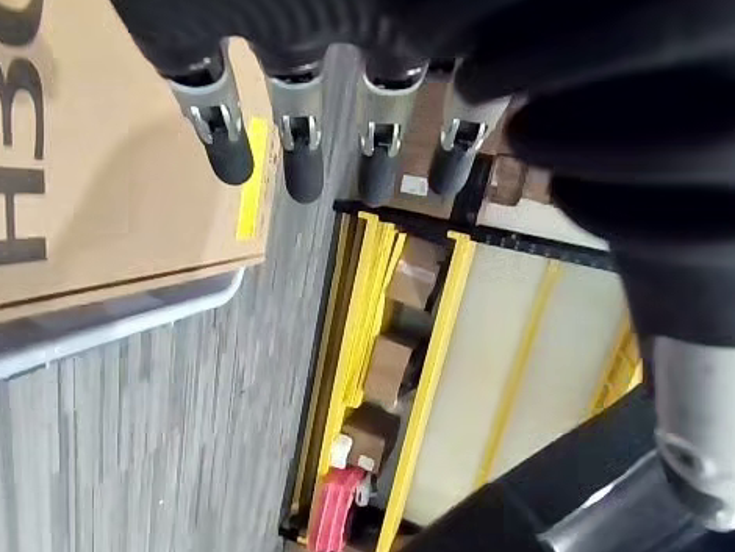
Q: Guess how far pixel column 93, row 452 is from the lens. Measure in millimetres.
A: 1050
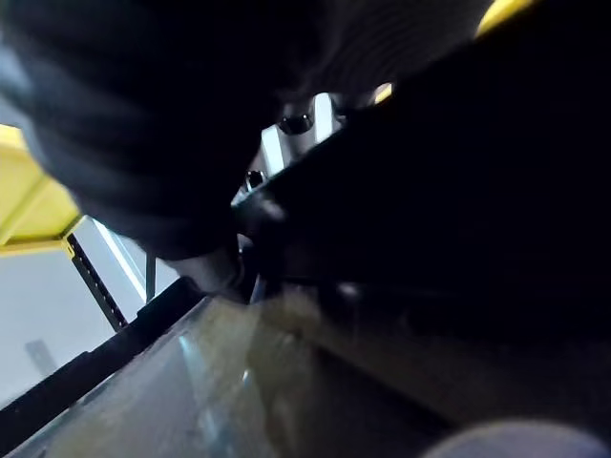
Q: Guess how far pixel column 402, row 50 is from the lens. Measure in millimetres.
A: 71
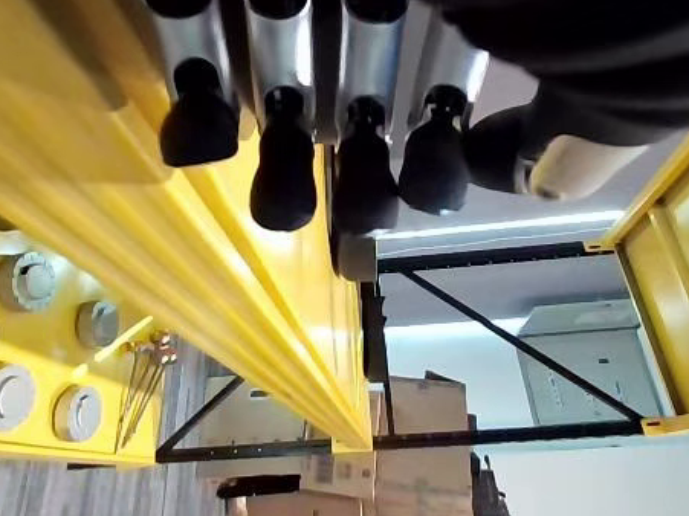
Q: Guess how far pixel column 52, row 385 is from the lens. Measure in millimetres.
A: 730
